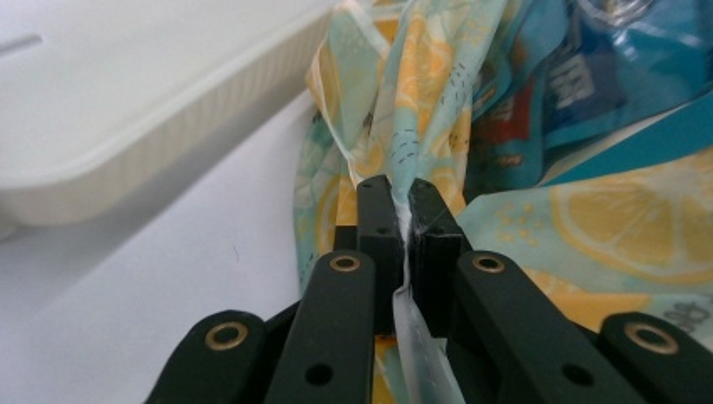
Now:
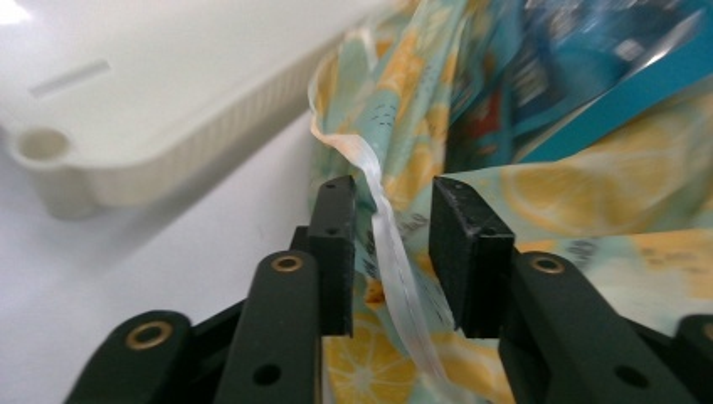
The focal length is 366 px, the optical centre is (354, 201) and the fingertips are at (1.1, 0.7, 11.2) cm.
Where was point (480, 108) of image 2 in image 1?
[503, 107]
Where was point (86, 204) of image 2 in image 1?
[8, 225]
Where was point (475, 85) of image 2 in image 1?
[501, 79]
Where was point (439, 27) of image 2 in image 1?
[462, 4]
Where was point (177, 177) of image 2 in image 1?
[130, 185]
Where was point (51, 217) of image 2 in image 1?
out of view
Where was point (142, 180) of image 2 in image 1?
[77, 198]
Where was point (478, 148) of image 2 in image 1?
[497, 157]
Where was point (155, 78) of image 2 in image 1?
[104, 58]
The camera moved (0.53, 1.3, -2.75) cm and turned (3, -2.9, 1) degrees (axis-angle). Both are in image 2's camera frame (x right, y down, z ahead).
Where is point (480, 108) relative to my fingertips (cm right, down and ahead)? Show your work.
In image 1: (503, 107)
Lens distortion: small
With the camera's turn undone = (503, 107) rotated by (-3, 2.9, -1) degrees = (522, 123)
Disparity in x = 522 − 480 = 42 px
Pixels from centre = 522 − 354 = 168 px
Depth = (focal length × move right − pixels from centre × move ahead) ÷ disparity = (366 × 0.53 − 168 × (-2.75)) ÷ 42 = (193.98 − (-462)) ÷ 42 = 655.98 ÷ 42 = 15.6 cm
Right of the camera = (x − centre x) × depth ÷ focal length = (480 − 354) × 15.6 ÷ 366 = 5.4 cm
Down from the camera = (y − centre y) × depth ÷ focal length = (108 − 201) × 15.6 ÷ 366 = -4.0 cm
From the fingertips = (right, down, depth) − fingertips = (5.4, -4.0, 15.6) − (1.1, 0.7, 11.2) = (4.3, -4.7, 4.4) cm
Would closing now pinch that exact spot? no
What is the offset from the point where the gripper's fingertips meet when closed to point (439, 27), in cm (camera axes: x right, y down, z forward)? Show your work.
In image 1: (462, 4)
Lens distortion: small
With the camera's turn undone = (462, 4) rotated by (-3, 2.9, -1) degrees = (476, 23)
Disparity in x = 476 − 439 = 37 px
Pixels from centre = 476 − 354 = 122 px
Depth = (focal length × move right − pixels from centre × move ahead) ÷ disparity = (366 × 0.53 − 122 × (-2.75)) ÷ 37 = (193.98 − (-335.5)) ÷ 37 = 529.48 ÷ 37 = 14.3 cm
Right of the camera = (x − centre x) × depth ÷ focal length = (439 − 354) × 14.3 ÷ 366 = 3.3 cm
Down from the camera = (y − centre y) × depth ÷ focal length = (27 − 201) × 14.3 ÷ 366 = -6.8 cm
From the fingertips = (right, down, depth) − fingertips = (3.3, -6.8, 14.3) − (1.1, 0.7, 11.2) = (2.2, -7.5, 3.1) cm
Would closing now pinch that exact spot? no
